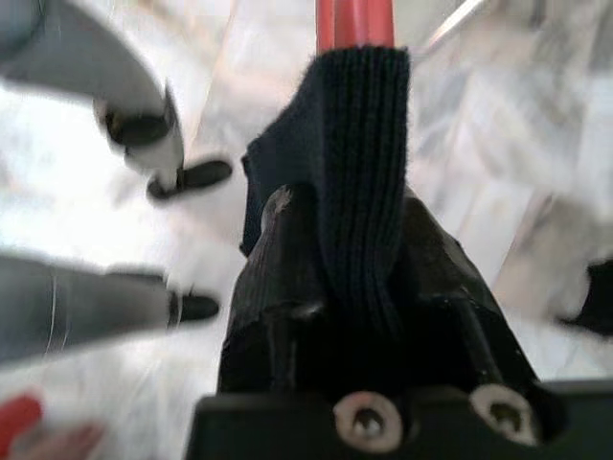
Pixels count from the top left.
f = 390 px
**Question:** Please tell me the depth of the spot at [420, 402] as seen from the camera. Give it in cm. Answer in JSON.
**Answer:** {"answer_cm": 5.8}

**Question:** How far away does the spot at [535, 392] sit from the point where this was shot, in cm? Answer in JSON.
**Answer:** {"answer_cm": 6.0}

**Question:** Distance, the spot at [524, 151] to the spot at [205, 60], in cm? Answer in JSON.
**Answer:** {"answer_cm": 79.8}

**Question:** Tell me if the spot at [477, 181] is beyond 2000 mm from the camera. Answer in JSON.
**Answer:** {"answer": false}

